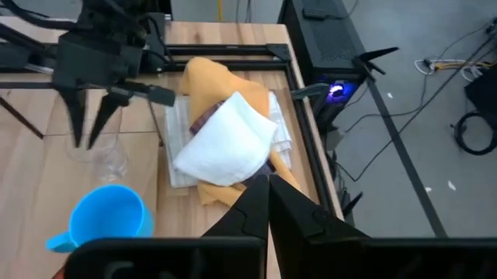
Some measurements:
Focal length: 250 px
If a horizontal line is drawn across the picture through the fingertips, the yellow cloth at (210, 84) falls above it.
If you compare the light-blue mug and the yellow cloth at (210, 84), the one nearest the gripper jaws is the light-blue mug.
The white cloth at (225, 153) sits 42 cm from the camera.
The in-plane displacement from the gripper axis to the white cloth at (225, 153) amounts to 4 cm to the left and 11 cm down.
